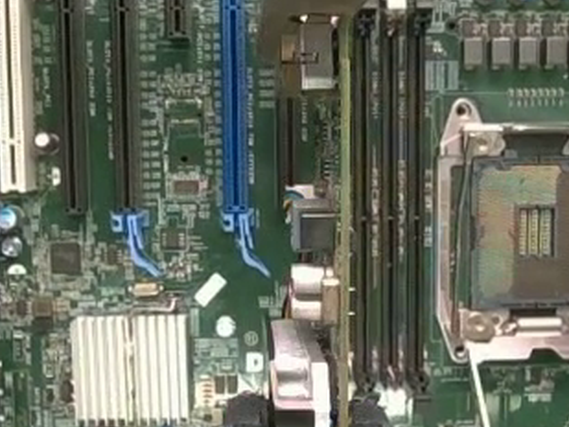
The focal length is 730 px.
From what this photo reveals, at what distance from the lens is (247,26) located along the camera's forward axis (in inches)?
10.70

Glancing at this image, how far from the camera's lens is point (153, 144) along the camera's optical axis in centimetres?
27.6

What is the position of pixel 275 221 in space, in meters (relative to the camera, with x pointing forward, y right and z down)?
(0.281, -0.004, 0.003)

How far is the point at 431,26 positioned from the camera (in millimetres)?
275

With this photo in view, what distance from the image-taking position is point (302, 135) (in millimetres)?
276

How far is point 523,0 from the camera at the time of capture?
0.27m

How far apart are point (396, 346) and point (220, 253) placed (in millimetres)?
78

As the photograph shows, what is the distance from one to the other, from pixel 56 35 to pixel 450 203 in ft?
0.54

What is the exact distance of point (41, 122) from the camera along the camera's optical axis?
27.3cm

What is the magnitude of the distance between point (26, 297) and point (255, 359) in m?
0.09

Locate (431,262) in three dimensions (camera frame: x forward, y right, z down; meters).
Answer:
(0.284, 0.057, 0.019)

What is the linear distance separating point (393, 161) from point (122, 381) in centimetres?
13.4

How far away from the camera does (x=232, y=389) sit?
28.7 cm

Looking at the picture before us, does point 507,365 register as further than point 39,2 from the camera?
Yes

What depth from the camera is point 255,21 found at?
272 millimetres

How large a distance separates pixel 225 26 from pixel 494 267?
13.8cm

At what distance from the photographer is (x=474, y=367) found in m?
0.27

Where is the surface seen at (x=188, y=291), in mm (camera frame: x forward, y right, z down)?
(282, -37, 30)

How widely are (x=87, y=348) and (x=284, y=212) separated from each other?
0.09 m
